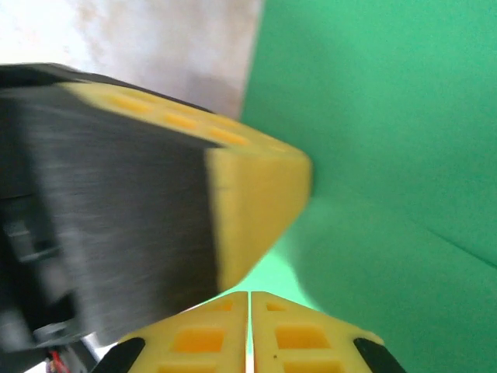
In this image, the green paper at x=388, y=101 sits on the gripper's right.
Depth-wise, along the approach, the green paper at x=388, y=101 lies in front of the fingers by 7 millimetres.
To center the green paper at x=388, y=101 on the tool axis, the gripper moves 33 millimetres to the right and 60 millimetres up.
